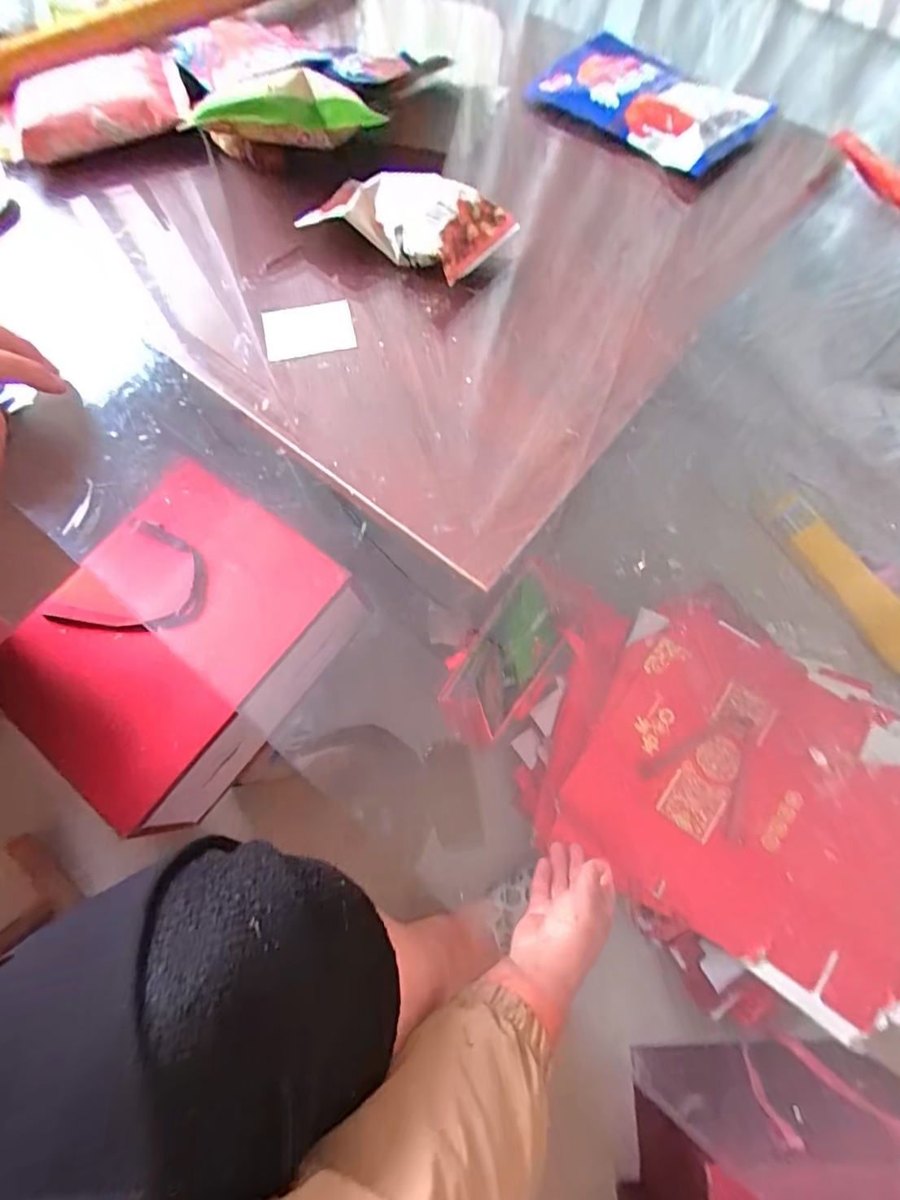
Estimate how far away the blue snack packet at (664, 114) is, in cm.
40.2
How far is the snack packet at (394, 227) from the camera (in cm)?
32.7
